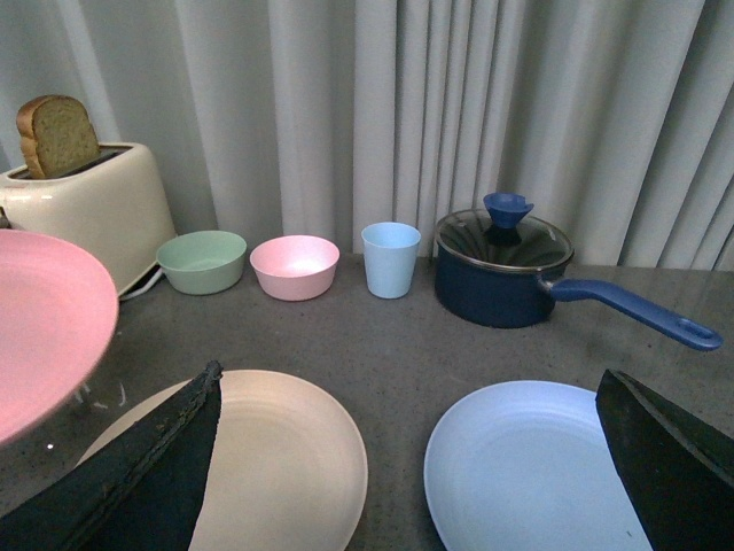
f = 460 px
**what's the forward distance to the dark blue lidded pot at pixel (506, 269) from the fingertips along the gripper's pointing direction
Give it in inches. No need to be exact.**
Looks like 14 inches.

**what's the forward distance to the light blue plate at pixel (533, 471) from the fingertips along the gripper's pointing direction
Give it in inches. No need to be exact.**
Looks like 7 inches.

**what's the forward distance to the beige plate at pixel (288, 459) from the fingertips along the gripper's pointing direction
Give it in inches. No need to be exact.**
Looks like 7 inches.

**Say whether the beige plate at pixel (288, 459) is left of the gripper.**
Yep

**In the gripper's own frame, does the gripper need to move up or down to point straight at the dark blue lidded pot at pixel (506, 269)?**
Go down.

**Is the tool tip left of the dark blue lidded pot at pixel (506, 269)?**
Yep

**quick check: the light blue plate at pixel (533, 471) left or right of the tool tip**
Easy: right.

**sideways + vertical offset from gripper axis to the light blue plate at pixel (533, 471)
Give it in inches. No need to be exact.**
Move the gripper 5 inches to the right and 10 inches down.

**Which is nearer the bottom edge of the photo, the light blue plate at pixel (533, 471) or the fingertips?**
The light blue plate at pixel (533, 471) is nearer the bottom of the photo than the fingertips.

